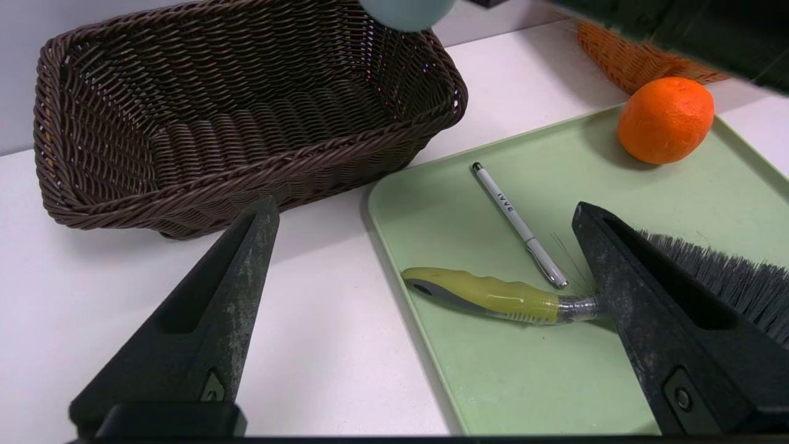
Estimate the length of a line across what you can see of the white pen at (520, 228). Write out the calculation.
Actual size ≈ 13.8 cm
Opposite edges: (473, 164), (563, 287)
Size in the image = sqrt((563 - 473)^2 + (287 - 164)^2) = 152 px
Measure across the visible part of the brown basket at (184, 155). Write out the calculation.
Actual size ≈ 30.1 cm
Opposite edges: (34, 143), (463, 81)
Size in the image = sqrt((463 - 34)^2 + (143 - 81)^2) = 433 px
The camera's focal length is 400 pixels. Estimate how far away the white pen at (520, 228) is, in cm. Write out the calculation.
Distance = focal length * actual size / size in the image = 400 * 13.8 / 152 = 36.3 cm
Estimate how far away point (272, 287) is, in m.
0.324
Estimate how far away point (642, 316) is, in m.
0.089
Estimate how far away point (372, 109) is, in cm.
40.9
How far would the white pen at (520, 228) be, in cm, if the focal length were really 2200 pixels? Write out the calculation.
Distance = focal length * actual size / size in the image = 2200 * 13.8 / 152 = 199.7 cm
